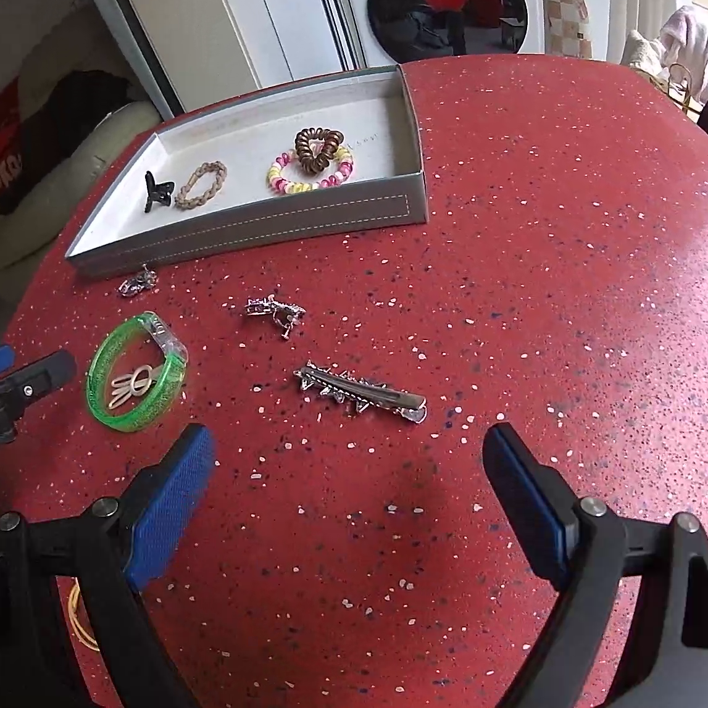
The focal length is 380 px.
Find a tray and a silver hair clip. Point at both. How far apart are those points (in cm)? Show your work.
Tray: at (368, 104), depth ~ 32.9 cm
Silver hair clip: at (337, 386), depth ~ 16.8 cm
Difference in the image plane ~ 24.7 cm
Depth difference = 32.9 - 16.8 = 16.1 cm
Distance = sqrt(difference in the image plane**2 + depth difference**2) = sqrt(24.7**2 + 16.1**2) = 29.5 cm
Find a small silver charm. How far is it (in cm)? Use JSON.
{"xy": [145, 280], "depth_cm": 25.1}
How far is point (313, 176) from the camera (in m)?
0.267
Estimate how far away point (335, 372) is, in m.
0.180
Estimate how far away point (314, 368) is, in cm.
17.6
